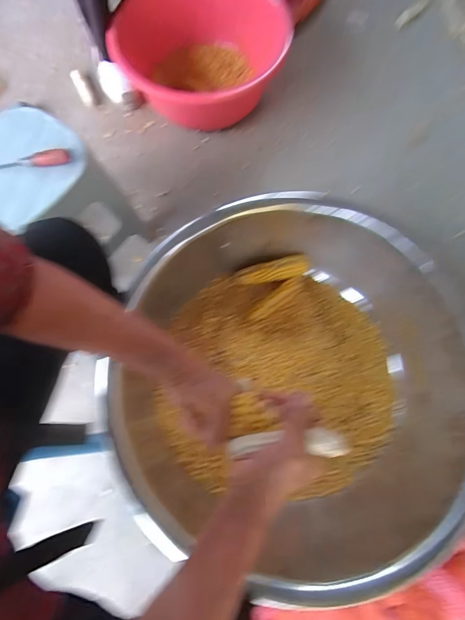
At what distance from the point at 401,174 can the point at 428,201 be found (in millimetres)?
106

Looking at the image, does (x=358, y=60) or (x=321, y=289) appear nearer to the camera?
(x=321, y=289)

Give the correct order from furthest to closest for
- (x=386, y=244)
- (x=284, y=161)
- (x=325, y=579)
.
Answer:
(x=284, y=161), (x=386, y=244), (x=325, y=579)

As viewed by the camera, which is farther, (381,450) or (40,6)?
(40,6)

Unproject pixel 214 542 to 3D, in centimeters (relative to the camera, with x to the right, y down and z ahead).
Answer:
(-1.6, 20.9, 29.2)

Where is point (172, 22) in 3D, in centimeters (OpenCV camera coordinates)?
(-19.6, -94.0, 106.1)

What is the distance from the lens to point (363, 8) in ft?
3.48

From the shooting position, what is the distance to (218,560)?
28.1cm

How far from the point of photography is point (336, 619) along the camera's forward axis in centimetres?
58.6

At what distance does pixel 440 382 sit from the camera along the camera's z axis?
0.67m

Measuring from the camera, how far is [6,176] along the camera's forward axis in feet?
2.01

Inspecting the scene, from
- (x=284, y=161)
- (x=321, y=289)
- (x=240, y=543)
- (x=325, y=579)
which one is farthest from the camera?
(x=284, y=161)

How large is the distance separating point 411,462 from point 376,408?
13.5 centimetres

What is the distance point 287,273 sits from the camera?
2.612ft

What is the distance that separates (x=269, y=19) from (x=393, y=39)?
0.42 metres

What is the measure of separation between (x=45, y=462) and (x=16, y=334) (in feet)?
1.50

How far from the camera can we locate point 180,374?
35.1 cm

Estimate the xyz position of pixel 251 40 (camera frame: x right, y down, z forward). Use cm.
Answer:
(6.5, -91.1, 109.5)

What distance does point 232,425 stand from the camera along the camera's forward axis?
0.35 m

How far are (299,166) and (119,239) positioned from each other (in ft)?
1.79

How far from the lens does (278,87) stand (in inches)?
39.60

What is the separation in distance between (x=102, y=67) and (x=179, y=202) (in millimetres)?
463
